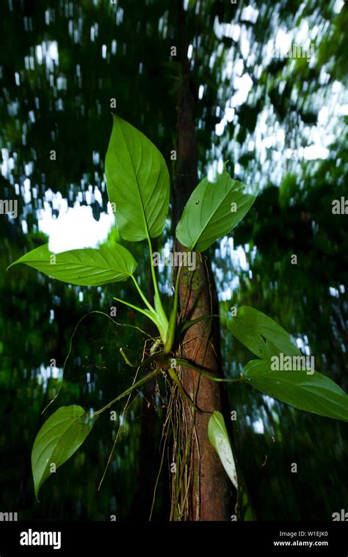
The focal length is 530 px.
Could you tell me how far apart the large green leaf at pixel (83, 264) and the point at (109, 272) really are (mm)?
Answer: 49 millimeters.
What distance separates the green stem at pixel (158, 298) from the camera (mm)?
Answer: 748 millimeters.
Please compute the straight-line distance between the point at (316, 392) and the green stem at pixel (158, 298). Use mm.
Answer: 247 millimeters.
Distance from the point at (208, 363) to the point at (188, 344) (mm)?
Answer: 42 millimeters.
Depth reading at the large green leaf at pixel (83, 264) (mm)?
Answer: 724 millimeters.
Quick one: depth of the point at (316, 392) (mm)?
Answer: 671 millimeters.
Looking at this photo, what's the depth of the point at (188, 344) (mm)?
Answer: 757 millimeters.
